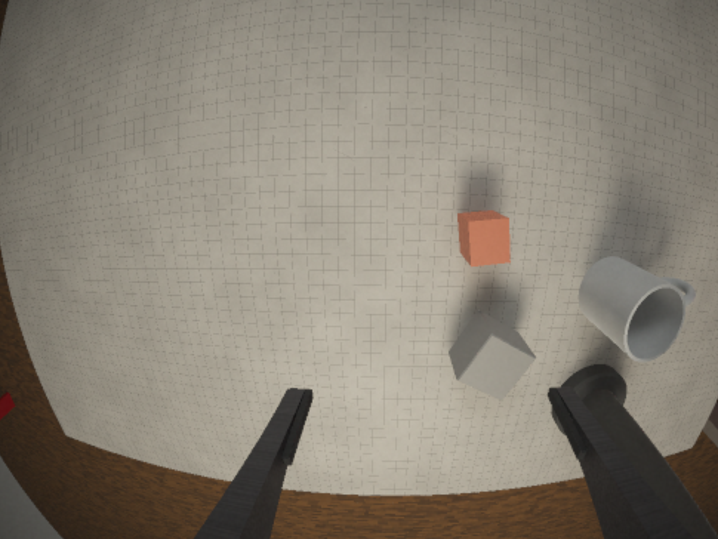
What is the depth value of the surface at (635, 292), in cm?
20.6 centimetres
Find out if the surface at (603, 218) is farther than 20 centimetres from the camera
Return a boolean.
true
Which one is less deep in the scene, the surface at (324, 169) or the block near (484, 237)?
the block near (484, 237)
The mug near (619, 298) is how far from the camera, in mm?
220 millimetres
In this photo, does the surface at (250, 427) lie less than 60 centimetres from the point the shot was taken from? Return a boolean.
true
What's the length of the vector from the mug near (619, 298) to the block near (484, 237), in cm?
12.1 centimetres
